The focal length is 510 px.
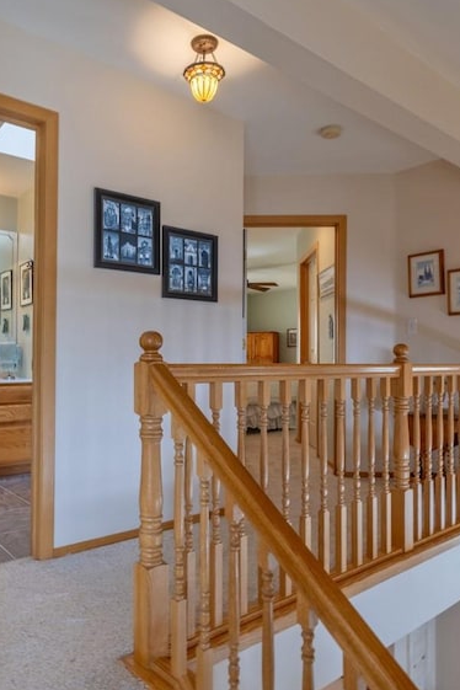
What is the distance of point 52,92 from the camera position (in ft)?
7.89

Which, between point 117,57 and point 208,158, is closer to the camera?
point 117,57

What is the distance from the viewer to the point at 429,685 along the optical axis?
3.92m

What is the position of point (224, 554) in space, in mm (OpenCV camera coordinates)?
(-28, 763, 1860)

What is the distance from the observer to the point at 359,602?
7.09 feet

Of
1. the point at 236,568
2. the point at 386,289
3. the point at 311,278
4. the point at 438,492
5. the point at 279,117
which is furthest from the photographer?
the point at 311,278

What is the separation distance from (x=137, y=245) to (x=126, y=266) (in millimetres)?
135

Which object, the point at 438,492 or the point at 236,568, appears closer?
the point at 236,568

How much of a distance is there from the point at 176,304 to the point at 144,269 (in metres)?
0.28

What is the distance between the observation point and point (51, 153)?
7.80ft

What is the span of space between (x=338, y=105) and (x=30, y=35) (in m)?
1.77

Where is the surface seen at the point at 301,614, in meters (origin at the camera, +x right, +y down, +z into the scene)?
(0.15, 0.57, 1.09)

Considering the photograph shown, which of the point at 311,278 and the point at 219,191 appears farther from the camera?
the point at 311,278

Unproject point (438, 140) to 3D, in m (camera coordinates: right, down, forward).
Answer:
(1.09, -1.08, 2.88)

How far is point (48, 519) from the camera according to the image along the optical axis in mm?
2300

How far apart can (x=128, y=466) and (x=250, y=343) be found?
26.1ft

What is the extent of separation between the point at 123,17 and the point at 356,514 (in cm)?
234

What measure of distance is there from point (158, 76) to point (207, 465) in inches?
88.1

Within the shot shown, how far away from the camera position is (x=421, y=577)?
252cm

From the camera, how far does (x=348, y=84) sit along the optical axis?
2.25 meters

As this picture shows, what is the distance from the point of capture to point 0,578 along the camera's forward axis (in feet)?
6.87

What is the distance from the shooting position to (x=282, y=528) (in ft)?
3.82

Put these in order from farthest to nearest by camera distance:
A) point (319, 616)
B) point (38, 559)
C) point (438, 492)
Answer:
point (438, 492) > point (38, 559) > point (319, 616)
